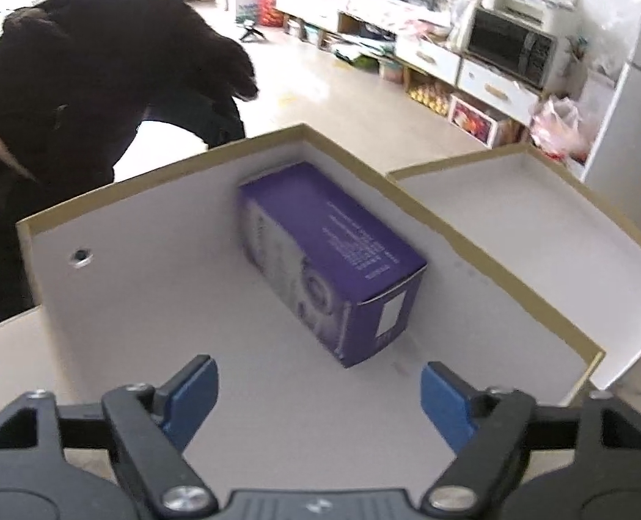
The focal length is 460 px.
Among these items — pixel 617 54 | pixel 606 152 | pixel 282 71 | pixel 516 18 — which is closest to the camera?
pixel 606 152

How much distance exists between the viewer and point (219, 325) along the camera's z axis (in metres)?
0.352

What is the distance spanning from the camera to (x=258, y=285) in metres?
0.387

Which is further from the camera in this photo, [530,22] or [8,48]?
[530,22]

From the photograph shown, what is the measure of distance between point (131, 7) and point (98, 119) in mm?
236

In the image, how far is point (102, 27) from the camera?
0.690 meters

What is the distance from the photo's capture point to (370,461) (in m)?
0.283

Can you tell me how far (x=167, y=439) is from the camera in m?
0.076

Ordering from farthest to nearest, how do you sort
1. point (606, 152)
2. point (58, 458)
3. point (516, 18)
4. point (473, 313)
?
point (516, 18) → point (606, 152) → point (473, 313) → point (58, 458)

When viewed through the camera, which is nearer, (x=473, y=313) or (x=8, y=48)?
(x=473, y=313)

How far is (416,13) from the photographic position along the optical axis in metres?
2.376

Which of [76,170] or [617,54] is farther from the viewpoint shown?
[617,54]

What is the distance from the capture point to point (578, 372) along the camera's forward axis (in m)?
0.231

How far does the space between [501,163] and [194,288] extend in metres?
0.395

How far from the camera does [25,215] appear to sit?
0.724 m

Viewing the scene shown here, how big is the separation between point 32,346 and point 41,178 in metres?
0.526

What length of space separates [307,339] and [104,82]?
646 mm

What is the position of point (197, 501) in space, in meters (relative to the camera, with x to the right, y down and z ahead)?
(-0.018, 0.036, 0.059)

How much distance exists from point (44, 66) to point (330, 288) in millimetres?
698

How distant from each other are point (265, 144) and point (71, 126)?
0.537m

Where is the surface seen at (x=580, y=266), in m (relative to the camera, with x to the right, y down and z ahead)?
(0.282, 0.007, 0.436)

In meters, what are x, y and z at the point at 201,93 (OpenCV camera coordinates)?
(-0.242, -0.341, 0.864)

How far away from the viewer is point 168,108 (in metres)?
0.868
